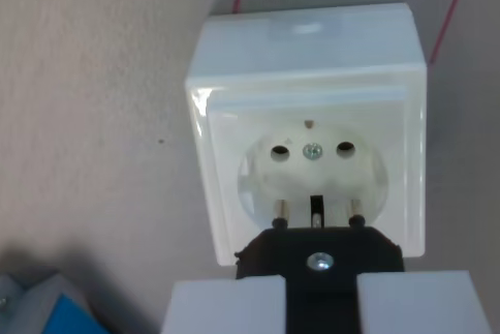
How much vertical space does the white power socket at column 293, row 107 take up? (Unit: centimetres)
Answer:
As it sits, the white power socket at column 293, row 107 is 5.2 cm tall.
